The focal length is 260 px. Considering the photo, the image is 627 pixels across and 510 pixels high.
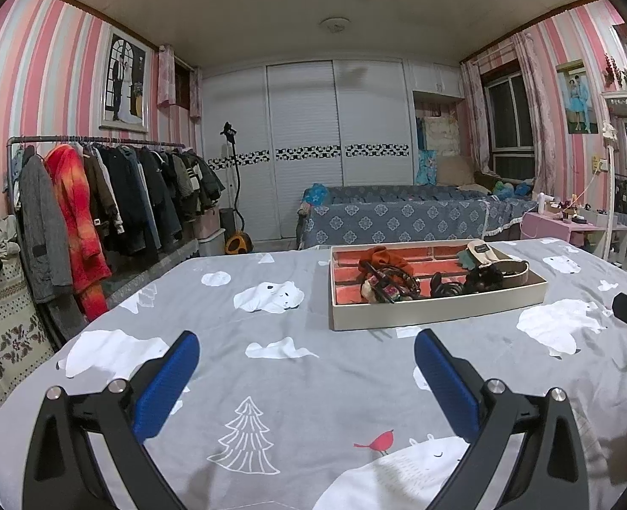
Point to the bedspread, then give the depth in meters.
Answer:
[270, 400], 0.200 meters

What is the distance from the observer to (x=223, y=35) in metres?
2.079

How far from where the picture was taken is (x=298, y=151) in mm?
3337

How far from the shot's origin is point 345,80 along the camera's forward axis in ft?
9.837

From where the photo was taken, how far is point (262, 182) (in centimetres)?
345.9

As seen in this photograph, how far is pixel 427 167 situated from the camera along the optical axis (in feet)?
10.938

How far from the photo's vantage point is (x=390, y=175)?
3411 millimetres

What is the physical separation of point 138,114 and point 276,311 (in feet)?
8.588

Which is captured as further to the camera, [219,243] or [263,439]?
[219,243]

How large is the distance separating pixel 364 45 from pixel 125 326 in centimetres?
385.8

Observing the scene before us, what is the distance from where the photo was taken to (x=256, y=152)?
333.9cm

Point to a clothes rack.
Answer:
(91, 213)

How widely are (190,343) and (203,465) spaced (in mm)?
130

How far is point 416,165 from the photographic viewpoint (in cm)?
334.7

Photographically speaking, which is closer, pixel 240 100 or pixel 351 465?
pixel 351 465

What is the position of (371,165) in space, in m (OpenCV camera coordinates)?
(0.802, -1.218, 3.379)

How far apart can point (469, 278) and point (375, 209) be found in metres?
1.254

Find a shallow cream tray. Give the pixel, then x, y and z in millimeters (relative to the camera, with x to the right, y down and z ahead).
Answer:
(436, 311), at (149, 68, 288)

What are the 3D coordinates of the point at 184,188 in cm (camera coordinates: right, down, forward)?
(-105.3, -54.7, 192.1)
